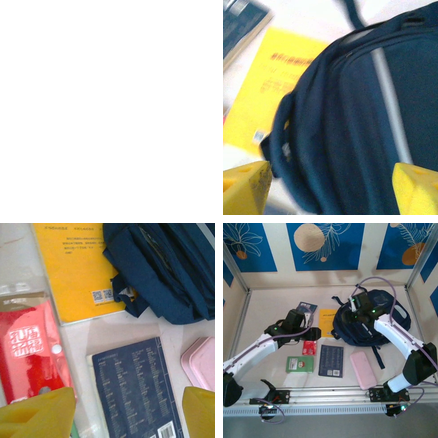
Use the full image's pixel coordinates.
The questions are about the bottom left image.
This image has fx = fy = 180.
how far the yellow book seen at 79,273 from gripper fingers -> 0.209 m.
